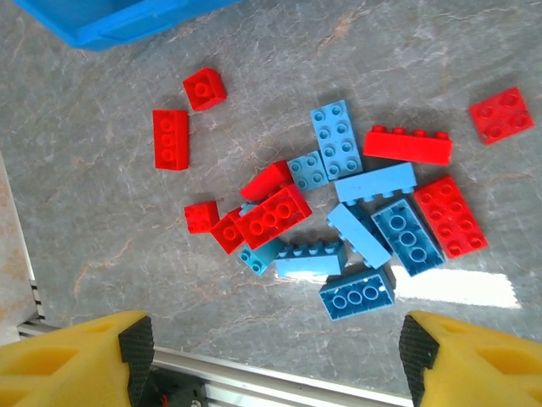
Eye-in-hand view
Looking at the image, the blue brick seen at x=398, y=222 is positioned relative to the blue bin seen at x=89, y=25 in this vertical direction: down.
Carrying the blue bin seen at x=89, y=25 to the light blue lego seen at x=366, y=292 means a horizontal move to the right in the frame.
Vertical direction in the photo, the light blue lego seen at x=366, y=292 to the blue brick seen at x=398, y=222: up.
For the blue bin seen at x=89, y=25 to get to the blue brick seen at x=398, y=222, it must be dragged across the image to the right.
